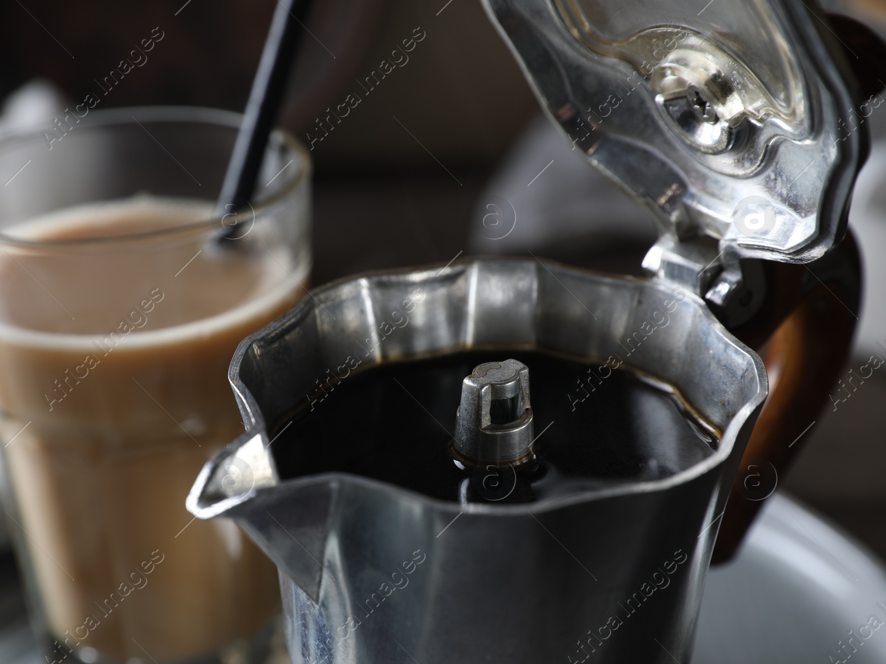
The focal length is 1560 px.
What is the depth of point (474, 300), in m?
0.28
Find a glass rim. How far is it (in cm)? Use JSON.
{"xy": [108, 121], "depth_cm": 34.6}
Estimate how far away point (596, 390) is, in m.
0.27
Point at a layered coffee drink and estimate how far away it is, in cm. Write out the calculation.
Pixel: (123, 421)
Edge pixels: (98, 204), (148, 663)
Span in pixels = sqrt((148 - 98)^2 + (663 - 204)^2) = 462 px
Actual span: about 9.5 cm
Distance from the camera = focal length * actual span / span in pixels = 1560 * 9.5 / 462 = 32.1 cm
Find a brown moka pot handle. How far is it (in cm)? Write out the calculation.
Pixel: (794, 375)
Edge pixels: (728, 560), (851, 234)
Span in pixels = sqrt((851 - 728)^2 + (560 - 234)^2) = 348 px
Actual span: about 6.3 cm
Distance from the camera = focal length * actual span / span in pixels = 1560 * 6.3 / 348 = 28.2 cm
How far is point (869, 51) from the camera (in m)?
0.26
